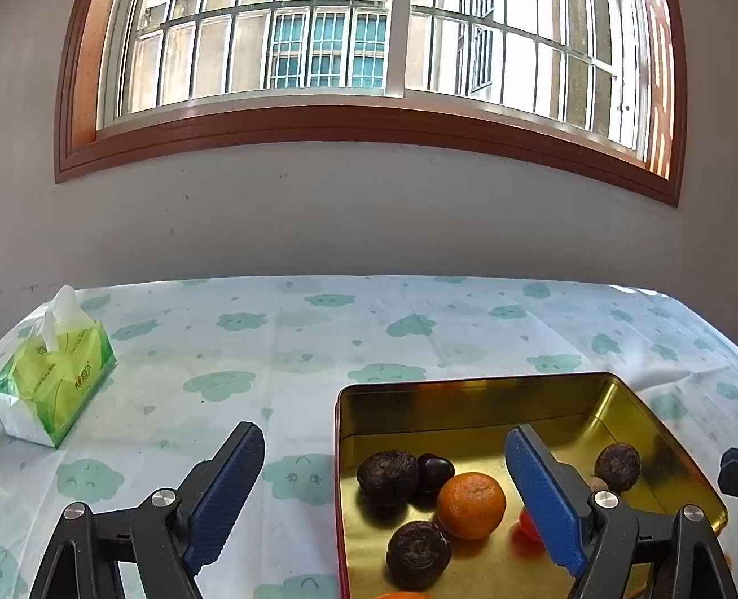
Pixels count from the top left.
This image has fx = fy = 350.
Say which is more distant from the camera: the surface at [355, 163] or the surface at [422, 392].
the surface at [355, 163]
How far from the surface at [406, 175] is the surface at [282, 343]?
about 40.0 centimetres
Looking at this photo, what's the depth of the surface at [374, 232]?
about 64.2 centimetres
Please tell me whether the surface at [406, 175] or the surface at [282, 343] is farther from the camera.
the surface at [406, 175]
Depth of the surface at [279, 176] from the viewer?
about 59.0 centimetres
